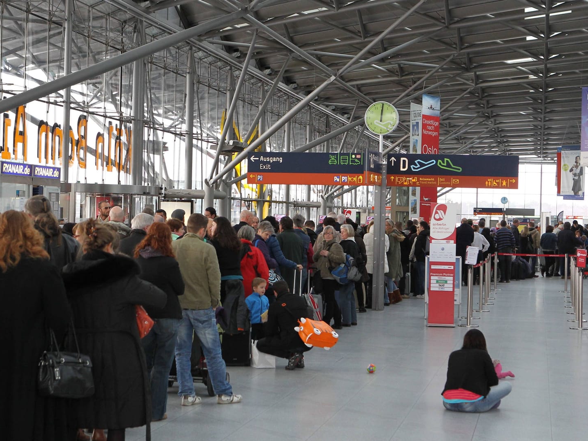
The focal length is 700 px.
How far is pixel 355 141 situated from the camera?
148 feet

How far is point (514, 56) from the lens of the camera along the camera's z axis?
28.0m

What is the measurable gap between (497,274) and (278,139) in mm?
14852

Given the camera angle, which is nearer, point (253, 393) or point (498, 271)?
point (253, 393)

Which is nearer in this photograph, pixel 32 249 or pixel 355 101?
pixel 32 249

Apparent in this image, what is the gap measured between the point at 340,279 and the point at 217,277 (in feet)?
16.6

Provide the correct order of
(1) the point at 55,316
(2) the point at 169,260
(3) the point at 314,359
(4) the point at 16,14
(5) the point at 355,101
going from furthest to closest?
1. (5) the point at 355,101
2. (4) the point at 16,14
3. (3) the point at 314,359
4. (2) the point at 169,260
5. (1) the point at 55,316

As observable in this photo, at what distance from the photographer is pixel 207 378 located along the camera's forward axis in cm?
637

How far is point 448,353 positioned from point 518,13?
16282mm

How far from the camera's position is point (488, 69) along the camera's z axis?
29371mm

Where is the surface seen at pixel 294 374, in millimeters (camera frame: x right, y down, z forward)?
(7, 1601, 7273)

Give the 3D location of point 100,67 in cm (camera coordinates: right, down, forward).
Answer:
(-382, -301, 1381)

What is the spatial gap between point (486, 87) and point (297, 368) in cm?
2965

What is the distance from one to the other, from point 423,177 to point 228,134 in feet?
37.4

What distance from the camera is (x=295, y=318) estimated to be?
24.1 feet

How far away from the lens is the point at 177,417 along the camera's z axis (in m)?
5.48

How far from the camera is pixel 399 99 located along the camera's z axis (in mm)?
30036

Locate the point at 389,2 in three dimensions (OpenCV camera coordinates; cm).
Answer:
(270, -614, 1967)

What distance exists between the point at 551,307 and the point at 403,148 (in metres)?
40.4

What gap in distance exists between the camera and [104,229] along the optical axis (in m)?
4.06

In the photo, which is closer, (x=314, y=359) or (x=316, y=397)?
(x=316, y=397)

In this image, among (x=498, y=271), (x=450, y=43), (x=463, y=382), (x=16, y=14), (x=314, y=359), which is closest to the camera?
(x=463, y=382)

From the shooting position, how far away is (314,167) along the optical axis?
48.3 ft
